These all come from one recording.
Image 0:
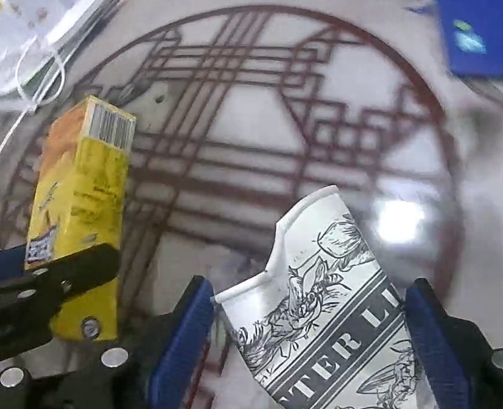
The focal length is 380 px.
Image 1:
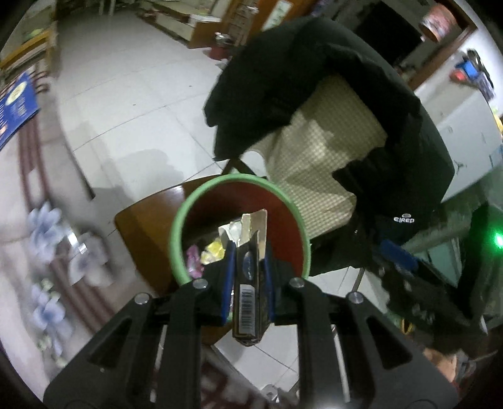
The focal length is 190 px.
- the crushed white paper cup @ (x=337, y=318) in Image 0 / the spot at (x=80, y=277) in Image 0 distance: 0.114 metres
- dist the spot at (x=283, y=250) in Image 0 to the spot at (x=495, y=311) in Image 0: 0.142 metres
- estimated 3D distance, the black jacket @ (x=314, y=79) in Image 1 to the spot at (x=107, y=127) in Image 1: 1.222 metres
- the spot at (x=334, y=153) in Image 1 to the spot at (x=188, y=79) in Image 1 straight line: 1.536 metres
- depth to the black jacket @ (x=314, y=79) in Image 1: 0.281 metres
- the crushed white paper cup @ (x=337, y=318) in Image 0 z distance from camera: 0.111 metres
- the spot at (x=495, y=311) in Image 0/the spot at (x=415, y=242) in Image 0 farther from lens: the spot at (x=415, y=242) in Image 0
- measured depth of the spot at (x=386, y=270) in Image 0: 0.206 metres
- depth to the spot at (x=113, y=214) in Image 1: 0.770 metres
